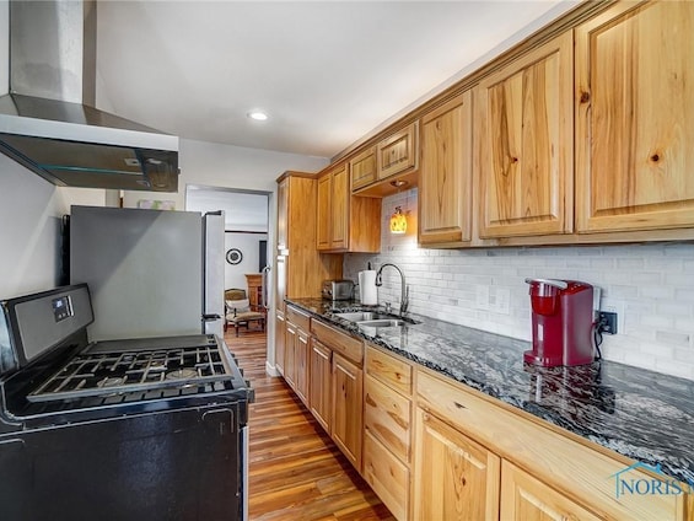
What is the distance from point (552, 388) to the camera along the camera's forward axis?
3.74 ft

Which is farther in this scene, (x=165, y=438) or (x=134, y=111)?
(x=134, y=111)

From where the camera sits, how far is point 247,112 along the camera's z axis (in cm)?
296

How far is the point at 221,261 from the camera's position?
6.66 ft

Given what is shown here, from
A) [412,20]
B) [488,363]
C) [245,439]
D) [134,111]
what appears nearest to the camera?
[245,439]

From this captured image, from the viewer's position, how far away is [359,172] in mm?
2847

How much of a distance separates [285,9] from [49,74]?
1.03 metres

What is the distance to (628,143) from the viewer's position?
1099mm

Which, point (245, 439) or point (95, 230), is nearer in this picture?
point (245, 439)

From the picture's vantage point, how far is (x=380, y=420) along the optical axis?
74.1 inches

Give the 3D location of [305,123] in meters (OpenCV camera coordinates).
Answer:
(-0.38, -1.23, 3.18)

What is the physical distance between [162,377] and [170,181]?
874 millimetres

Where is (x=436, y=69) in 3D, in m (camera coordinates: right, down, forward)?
(0.57, -1.21, 2.23)

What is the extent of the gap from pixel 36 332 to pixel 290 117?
2484mm

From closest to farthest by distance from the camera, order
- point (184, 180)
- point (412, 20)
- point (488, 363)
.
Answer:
point (488, 363), point (412, 20), point (184, 180)

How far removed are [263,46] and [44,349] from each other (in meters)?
1.81

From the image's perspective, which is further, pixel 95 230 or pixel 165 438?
pixel 95 230

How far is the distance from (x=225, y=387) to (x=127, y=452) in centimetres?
29

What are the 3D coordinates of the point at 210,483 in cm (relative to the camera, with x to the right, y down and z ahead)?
(-40, 66, 105)

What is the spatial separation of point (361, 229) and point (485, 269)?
4.28 feet

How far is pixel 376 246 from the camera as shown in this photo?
320 centimetres

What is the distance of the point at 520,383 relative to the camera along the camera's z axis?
1187 mm

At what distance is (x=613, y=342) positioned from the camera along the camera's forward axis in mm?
1421
